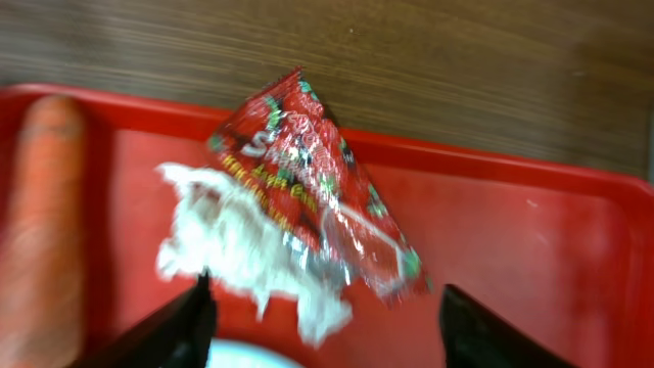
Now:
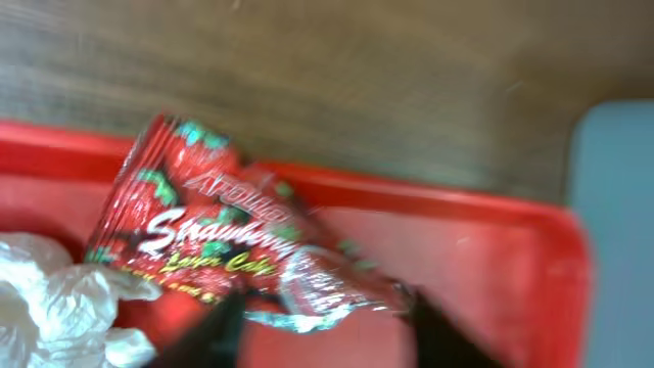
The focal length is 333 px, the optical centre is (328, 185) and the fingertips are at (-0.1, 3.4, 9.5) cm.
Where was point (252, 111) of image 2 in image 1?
[361, 103]
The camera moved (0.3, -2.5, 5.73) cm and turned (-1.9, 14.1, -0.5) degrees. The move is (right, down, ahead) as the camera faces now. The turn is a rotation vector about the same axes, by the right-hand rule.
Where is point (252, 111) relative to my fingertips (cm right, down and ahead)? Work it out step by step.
Same point in image 1: (361, 103)
Lens distortion: small
Without the rotation = (361, 103) rotated by (1.9, -14.1, 0.5) degrees = (279, 91)
Parallax in x = 279 - 252 = 27 px
Pixels from centre = 279 - 328 = -49 px
Depth = (focal length × move right - pixels from centre × move ahead) / parallax = (333 × 0.3 - (-49) × 5.73) / 27 = (99.9 - (-280.77)) / 27 = 380.67 / 27 = 14.1 cm
Right of the camera = (x - centre x) × depth / focal length = (252 - 328) × 14.1 / 333 = -3.2 cm
Down from the camera = (y - centre y) × depth / focal length = (111 - 185) × 14.1 / 333 = -3.1 cm
From the fingertips = (right, down, depth) - fingertips = (-3.2, -3.1, 14.1) - (-0.1, 3.4, 9.5) = (-3.1, -6.5, 4.6) cm
Is that point where the fingertips would close? no
